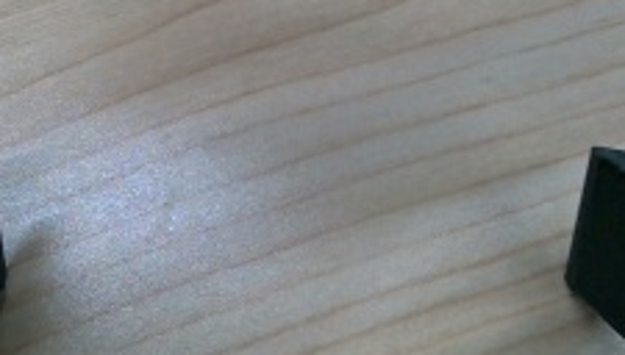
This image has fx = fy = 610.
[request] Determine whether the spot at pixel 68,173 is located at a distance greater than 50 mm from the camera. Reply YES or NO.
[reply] YES
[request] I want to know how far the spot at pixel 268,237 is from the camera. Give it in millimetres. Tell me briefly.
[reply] Maybe 105 mm.
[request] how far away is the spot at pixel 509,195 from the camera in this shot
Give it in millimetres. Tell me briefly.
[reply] Roughly 115 mm.
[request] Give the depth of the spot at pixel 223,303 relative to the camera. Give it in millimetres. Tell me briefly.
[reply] 99 mm from the camera.
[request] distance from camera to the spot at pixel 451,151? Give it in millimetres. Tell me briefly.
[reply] About 117 mm from the camera.
